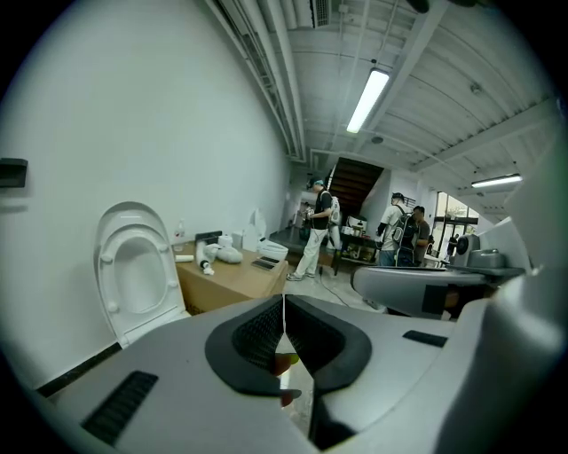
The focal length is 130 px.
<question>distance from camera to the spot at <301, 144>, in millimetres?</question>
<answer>It's about 2586 mm away.</answer>
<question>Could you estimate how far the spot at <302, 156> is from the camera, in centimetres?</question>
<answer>Its depth is about 323.2 cm.</answer>
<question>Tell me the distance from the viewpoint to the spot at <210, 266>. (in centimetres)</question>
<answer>71.9 cm.</answer>
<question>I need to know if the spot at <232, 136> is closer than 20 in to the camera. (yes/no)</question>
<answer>no</answer>
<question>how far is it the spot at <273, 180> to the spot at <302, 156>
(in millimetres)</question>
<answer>Around 1229 mm.</answer>
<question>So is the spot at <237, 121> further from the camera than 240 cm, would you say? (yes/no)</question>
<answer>no</answer>
